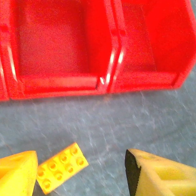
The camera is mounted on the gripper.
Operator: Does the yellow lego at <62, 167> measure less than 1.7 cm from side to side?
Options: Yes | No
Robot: No
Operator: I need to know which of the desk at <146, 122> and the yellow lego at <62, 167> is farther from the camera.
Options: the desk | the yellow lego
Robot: the desk
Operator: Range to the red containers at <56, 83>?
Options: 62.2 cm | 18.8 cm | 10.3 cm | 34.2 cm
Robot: 18.8 cm
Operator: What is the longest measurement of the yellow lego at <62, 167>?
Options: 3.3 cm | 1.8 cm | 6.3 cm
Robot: 6.3 cm
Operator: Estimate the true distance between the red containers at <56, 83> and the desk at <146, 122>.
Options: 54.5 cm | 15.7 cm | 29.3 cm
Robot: 15.7 cm
